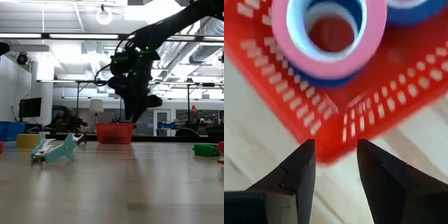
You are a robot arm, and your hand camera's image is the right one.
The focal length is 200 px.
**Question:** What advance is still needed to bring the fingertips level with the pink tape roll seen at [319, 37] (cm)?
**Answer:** 6.6

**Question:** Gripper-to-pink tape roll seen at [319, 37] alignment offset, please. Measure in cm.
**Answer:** 1.0 left; 5.5 up

